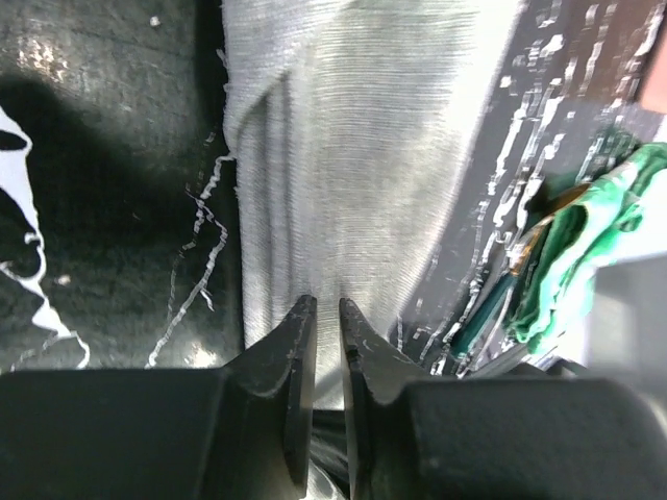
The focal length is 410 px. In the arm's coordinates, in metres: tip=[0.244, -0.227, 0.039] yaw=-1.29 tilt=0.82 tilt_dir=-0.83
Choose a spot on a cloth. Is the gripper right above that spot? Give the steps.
Cloth: at (600, 229)
Going straight down, the gripper lands at: (301, 287)
Error right in the picture ~ 0.355 m
Error up in the picture ~ -0.086 m (as if seen from straight overhead; perspective puts the point's pixel above the landing spot)
Picture right, in the arm's axes = (cos(yaw), sin(yaw)) = (cos(-1.29), sin(-1.29)) = (0.277, -0.961)
Picture up, in the arm's axes = (-sin(yaw), cos(yaw)) = (0.961, 0.277)
Move = error right * picture right + error up * picture up = 0.355 * (0.277, -0.961) + (-0.086) * (0.961, 0.277) = (0.016, -0.365) m
Target = tip + move = (0.244, -0.227) + (0.016, -0.365) = (0.260, -0.592) m
Length of the move = sqrt(0.016**2 + (-0.365)**2) = 0.365 m
Lined up (within 0.02 m)? 0.365 >= 0.02, so no
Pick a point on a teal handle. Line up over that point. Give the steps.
Teal handle: at (466, 338)
Going straight down, the gripper lands at: (301, 287)
Error right in the picture ~ 0.174 m
Error up in the picture ~ -0.137 m
Picture right, in the arm's axes = (cos(yaw), sin(yaw)) = (cos(-1.29), sin(-1.29)) = (0.277, -0.961)
Picture up, in the arm's axes = (-sin(yaw), cos(yaw)) = (0.961, 0.277)
Move = error right * picture right + error up * picture up = 0.174 * (0.277, -0.961) + (-0.137) * (0.961, 0.277) = (-0.083, -0.205) m
Target = tip + move = (0.244, -0.227) + (-0.083, -0.205) = (0.161, -0.432) m
Length of the move = sqrt((-0.083)**2 + (-0.205)**2) = 0.221 m
Already lined up (within 0.02 m)? 0.221 >= 0.02, so no
